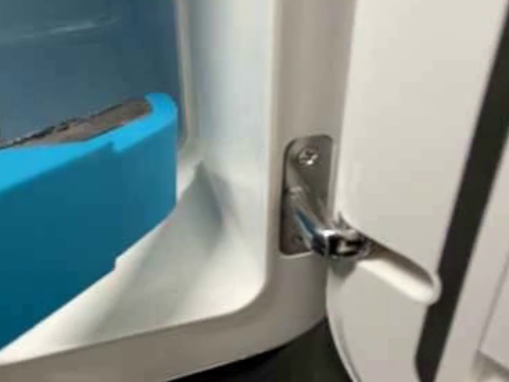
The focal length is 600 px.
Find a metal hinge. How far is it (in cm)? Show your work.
Position in the image: (309, 229)
Edge pixels: (326, 136), (326, 256)
Size in the image = 256 - 136 = 120 px
True size ≈ 2.8 cm
Depth = focal length · true size / size in the image = 600 · 2.8 / 120 = 14.0 cm
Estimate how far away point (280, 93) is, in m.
0.13
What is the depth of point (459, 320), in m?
0.12
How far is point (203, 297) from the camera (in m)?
0.17
